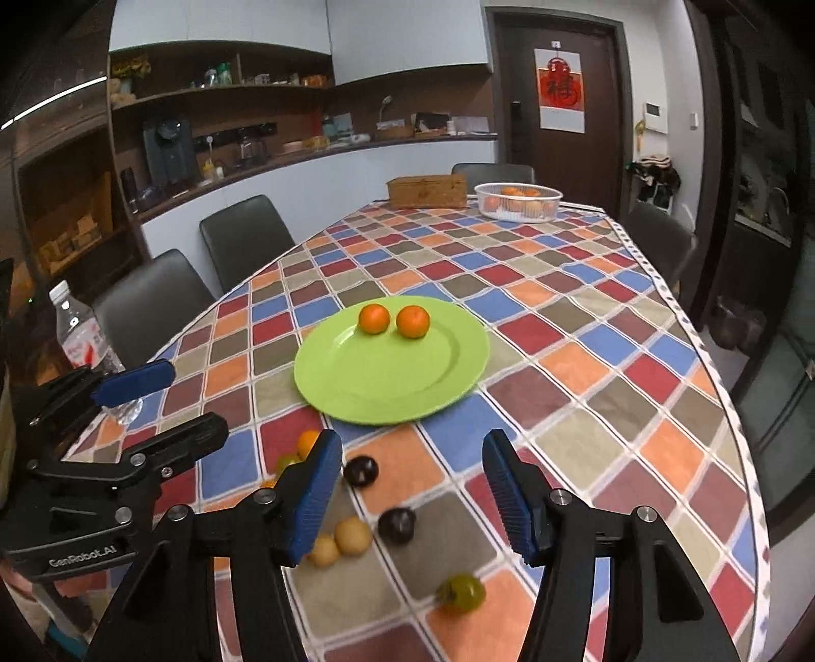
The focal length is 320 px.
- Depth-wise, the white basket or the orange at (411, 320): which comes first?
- The orange
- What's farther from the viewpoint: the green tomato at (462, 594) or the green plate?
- The green plate
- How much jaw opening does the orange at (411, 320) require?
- 4.0 cm
